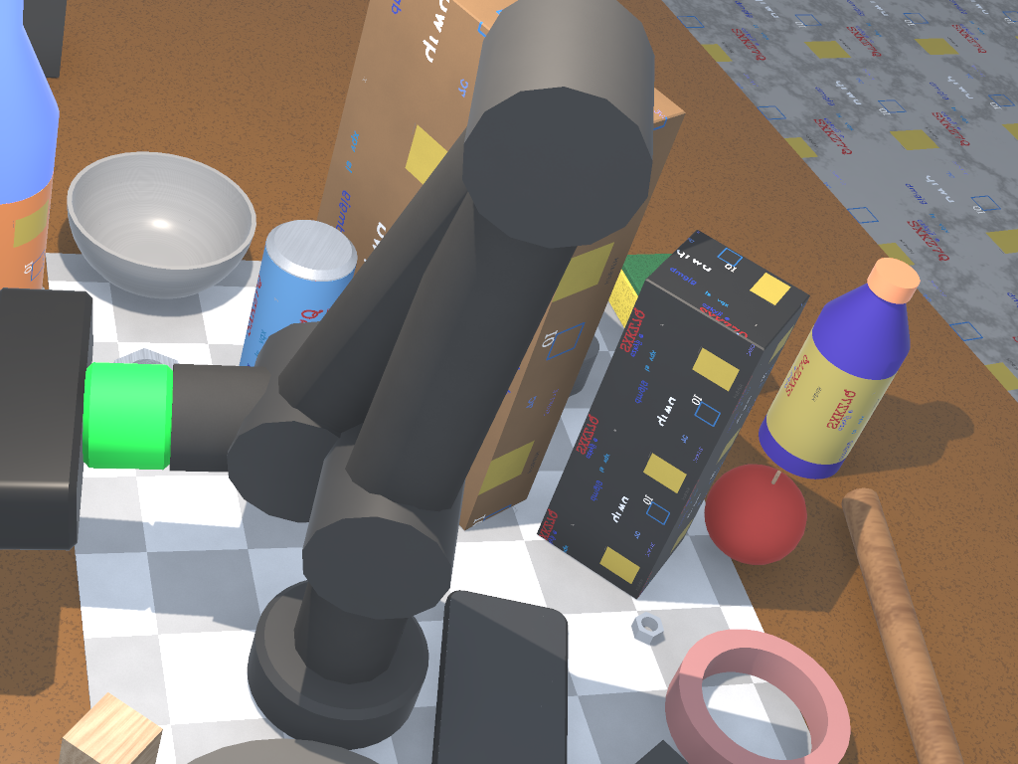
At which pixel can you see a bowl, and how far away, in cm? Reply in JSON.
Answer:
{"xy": [159, 223], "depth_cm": 107.8}

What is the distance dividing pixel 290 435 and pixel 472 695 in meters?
0.194

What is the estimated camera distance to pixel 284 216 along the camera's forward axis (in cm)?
114.0

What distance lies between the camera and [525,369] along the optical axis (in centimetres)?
87.4

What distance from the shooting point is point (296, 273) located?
35.02 inches

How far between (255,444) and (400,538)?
0.329ft

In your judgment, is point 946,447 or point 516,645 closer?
point 516,645

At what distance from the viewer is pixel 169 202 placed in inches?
42.48

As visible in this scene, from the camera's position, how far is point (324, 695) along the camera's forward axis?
805 millimetres

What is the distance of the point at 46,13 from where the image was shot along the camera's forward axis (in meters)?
1.143

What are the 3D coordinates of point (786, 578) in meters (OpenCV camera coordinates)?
(0.177, 0.125, 1.011)

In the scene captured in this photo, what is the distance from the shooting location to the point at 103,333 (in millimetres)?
1001

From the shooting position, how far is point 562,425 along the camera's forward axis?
1.056m

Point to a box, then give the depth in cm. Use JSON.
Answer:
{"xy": [669, 409], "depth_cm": 87.5}

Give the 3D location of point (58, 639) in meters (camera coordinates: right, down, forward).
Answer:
(-0.236, 0.135, 0.830)

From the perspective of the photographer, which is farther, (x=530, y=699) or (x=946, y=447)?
(x=946, y=447)

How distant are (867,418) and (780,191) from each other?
13.50 inches

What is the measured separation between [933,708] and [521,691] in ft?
0.814

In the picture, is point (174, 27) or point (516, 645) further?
point (174, 27)
